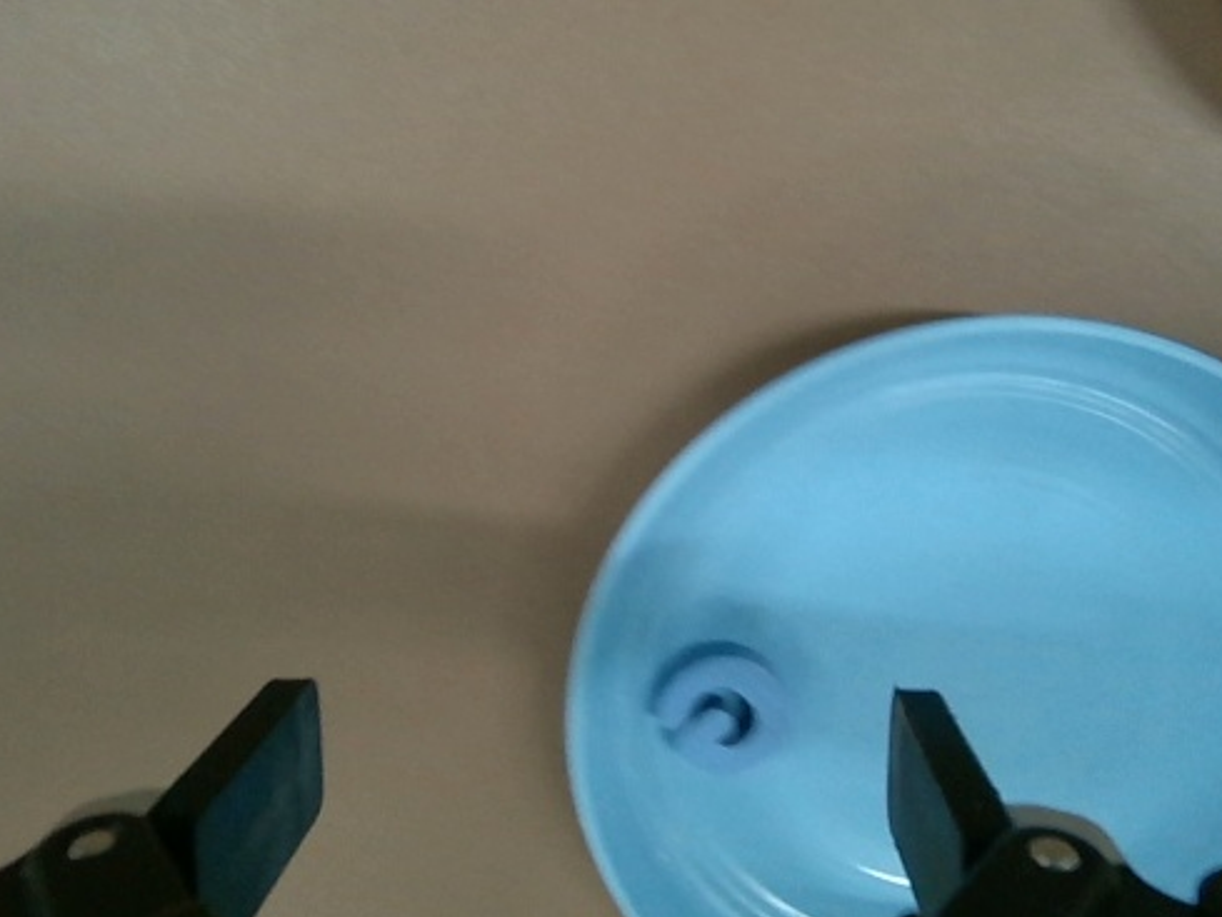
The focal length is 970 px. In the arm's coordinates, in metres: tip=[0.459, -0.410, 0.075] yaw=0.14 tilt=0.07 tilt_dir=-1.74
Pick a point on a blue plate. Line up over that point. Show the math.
Blue plate: at (1068, 525)
Spot straight below the gripper: (629, 594)
Offset right in the picture ≈ 0.107 m
Offset up in the picture ≈ 0.011 m
Picture right, in the arm's axes = (cos(yaw), sin(yaw)) = (cos(0.14), sin(0.14)) = (0.990, 0.140)
Picture up, in the arm's axes = (-sin(yaw), cos(yaw)) = (-0.140, 0.990)
Move = offset right × picture right + offset up × picture up = 0.107 × (0.990, 0.140) + 0.011 × (-0.140, 0.990) = (0.104, 0.026) m
Target = tip + move = (0.459, -0.410) + (0.104, 0.026) = (0.563, -0.384) m
Length of the move = √(0.104² + 0.026²) = 0.107 m
Already lined up (within 0.02 m)? 0.107 ≥ 0.02, so no
